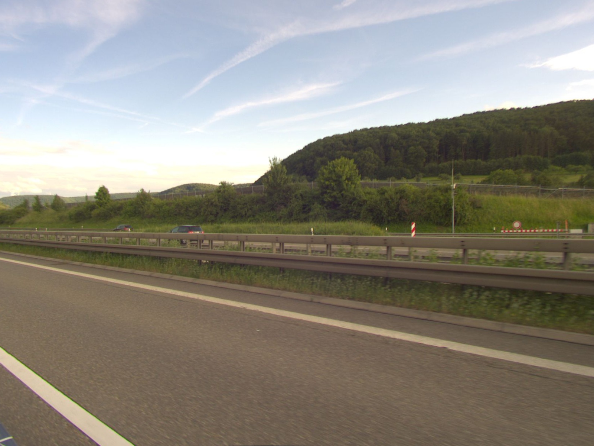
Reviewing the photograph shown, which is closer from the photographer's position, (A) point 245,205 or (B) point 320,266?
(B) point 320,266

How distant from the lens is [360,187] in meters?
54.0

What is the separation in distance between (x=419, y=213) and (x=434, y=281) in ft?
135

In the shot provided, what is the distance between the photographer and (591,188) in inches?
1990

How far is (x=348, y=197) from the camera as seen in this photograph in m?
49.9

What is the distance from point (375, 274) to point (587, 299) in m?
3.02

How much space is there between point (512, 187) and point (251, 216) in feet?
121

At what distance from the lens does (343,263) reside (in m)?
7.50

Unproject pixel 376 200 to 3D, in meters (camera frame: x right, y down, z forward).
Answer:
(9.78, -2.78, 47.08)

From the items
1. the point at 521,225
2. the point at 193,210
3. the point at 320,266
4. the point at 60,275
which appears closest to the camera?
the point at 320,266

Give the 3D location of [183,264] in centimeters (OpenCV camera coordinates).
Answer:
(-372, 132, 1191)

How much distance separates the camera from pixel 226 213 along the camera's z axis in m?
63.8

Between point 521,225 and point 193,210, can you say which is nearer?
point 521,225

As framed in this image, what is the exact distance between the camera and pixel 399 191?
48.4m

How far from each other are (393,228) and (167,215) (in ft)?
145

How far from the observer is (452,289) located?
6711 millimetres

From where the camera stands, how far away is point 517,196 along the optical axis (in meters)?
47.6

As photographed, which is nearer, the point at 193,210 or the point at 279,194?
the point at 279,194

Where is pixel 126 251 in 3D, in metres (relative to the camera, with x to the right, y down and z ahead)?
(-5.92, 0.97, 12.44)

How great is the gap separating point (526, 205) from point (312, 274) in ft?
153

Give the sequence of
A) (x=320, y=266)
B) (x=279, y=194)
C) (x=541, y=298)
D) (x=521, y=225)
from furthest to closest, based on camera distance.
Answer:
(x=279, y=194)
(x=521, y=225)
(x=320, y=266)
(x=541, y=298)

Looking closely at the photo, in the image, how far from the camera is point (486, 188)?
5229cm

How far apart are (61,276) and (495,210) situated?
46336 millimetres
